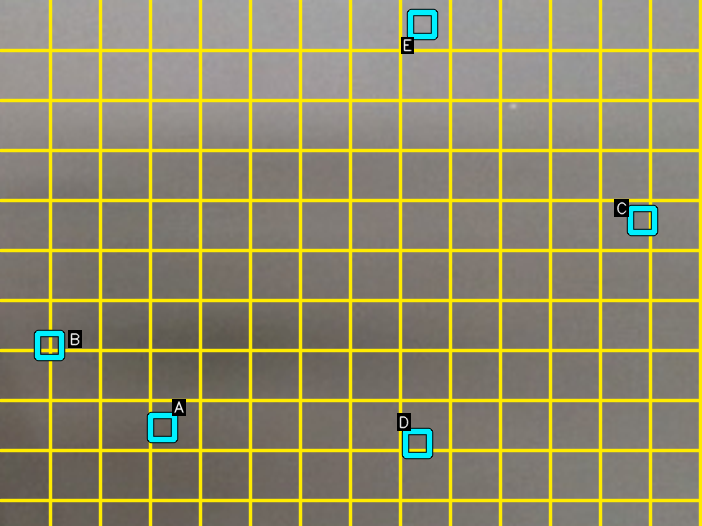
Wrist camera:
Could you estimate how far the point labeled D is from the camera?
0.578 m.
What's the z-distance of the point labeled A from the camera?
0.570 m.
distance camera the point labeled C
0.545 m.
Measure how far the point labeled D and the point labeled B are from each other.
0.218 m.
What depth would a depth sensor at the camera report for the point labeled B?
0.553 m.
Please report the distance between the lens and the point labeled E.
0.511 m.
